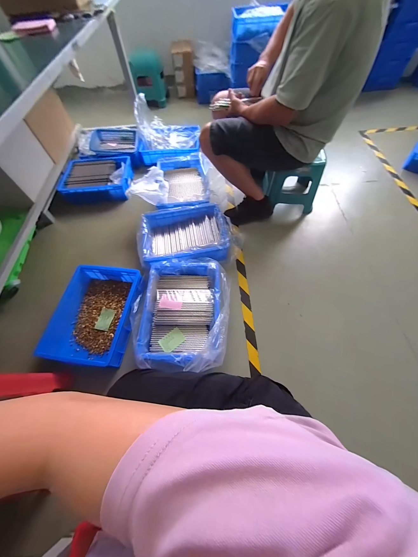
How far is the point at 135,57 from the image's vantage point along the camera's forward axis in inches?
56.48

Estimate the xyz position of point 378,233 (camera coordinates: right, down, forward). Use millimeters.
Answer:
(779, -206, 943)

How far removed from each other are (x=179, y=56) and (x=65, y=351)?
213.0cm

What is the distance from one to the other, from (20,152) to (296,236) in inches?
54.49

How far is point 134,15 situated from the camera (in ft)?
4.258

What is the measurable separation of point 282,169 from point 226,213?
340 mm

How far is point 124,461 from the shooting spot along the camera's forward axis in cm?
12.6

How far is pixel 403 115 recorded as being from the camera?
1.534 metres

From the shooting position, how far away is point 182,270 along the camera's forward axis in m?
0.922

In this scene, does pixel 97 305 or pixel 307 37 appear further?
pixel 97 305

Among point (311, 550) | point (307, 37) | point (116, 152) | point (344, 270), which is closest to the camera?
point (311, 550)

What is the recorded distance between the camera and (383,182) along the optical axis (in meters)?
1.155

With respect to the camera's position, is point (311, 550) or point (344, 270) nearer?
point (311, 550)

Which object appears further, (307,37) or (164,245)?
(164,245)

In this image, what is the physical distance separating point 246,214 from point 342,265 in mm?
552

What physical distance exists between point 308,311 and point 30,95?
1182 mm

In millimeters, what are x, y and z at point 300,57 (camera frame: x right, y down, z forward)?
(253, -606, 565)

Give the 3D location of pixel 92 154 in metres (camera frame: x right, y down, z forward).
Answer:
(-0.752, -0.803, 1.328)

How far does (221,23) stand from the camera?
1.499m

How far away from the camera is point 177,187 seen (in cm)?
121.9

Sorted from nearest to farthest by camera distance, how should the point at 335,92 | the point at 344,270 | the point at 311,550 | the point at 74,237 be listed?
the point at 311,550, the point at 335,92, the point at 344,270, the point at 74,237

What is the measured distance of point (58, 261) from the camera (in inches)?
43.70

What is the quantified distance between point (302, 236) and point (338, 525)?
1.148 meters
